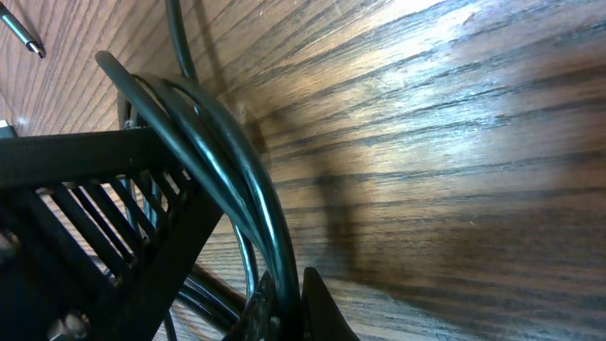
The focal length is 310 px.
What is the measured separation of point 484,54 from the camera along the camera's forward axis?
0.063 m

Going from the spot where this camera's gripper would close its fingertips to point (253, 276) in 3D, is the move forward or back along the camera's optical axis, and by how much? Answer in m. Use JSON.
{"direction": "forward", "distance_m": 0.020}

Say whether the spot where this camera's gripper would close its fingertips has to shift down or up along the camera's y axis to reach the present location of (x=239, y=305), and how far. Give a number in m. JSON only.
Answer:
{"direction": "down", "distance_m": 0.026}

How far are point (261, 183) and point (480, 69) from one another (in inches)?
2.13

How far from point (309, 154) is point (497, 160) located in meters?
0.049

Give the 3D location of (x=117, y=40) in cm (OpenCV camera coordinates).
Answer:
(-8.5, -6.0, 14.2)

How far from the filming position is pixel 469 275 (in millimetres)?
76

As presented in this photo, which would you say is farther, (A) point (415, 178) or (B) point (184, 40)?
(B) point (184, 40)

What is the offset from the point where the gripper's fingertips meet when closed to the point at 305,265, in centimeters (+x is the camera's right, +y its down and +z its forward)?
(0.2, -0.1, 1.3)

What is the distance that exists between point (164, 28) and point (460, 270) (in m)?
0.132

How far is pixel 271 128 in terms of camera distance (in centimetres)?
10.1

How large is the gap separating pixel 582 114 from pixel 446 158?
0.082 ft

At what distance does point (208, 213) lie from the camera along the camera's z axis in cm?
9.9

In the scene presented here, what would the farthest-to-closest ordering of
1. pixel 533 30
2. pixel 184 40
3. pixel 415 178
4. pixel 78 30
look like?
pixel 78 30 > pixel 184 40 > pixel 415 178 > pixel 533 30

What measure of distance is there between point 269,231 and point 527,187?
5.7 centimetres

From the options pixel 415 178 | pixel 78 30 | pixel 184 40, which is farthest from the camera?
pixel 78 30

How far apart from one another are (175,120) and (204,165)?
1.4 cm

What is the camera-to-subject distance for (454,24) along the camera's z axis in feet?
0.211

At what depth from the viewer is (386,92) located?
0.250 feet

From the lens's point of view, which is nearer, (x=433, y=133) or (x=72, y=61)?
(x=433, y=133)

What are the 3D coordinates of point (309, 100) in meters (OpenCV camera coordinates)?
(0.003, -0.020, 0.090)

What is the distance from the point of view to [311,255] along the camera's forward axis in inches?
4.12

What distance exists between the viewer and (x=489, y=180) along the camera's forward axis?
68 mm

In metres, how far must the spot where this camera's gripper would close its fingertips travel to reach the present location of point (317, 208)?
0.023

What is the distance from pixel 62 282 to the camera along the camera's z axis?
0.210ft

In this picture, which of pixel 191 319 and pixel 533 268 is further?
pixel 191 319

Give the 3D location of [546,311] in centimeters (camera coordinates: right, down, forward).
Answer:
(5.5, 3.2, 6.8)
